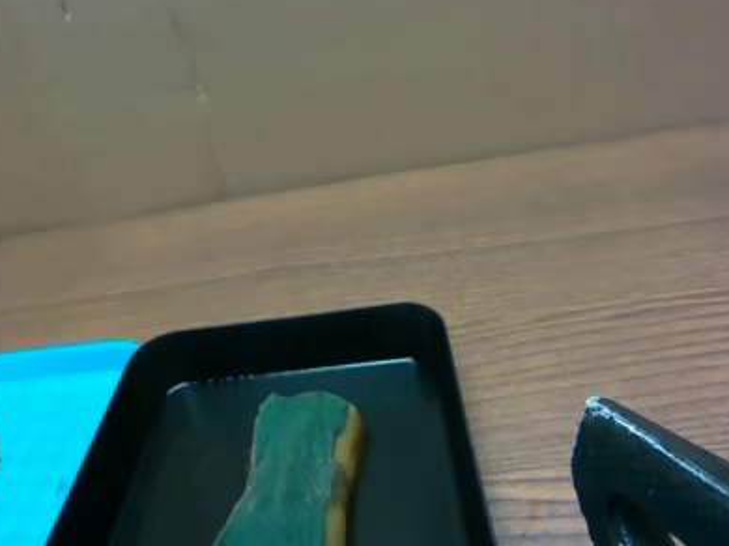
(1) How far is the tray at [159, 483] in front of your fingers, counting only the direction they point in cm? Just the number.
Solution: 16.0
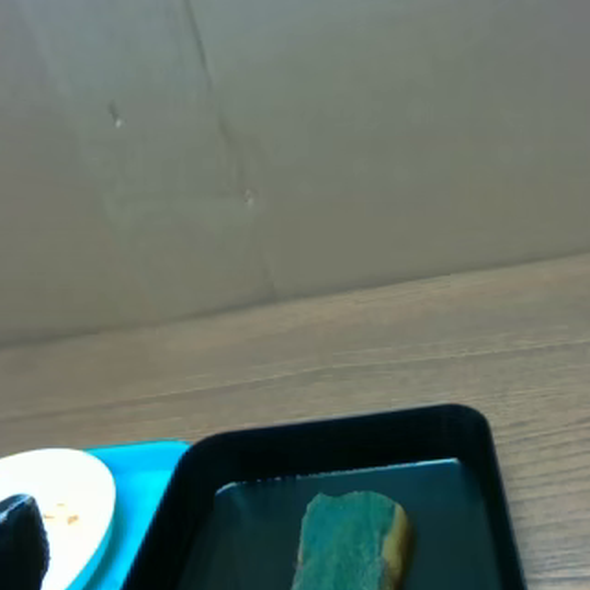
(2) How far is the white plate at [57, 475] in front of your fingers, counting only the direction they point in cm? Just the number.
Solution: 24.9
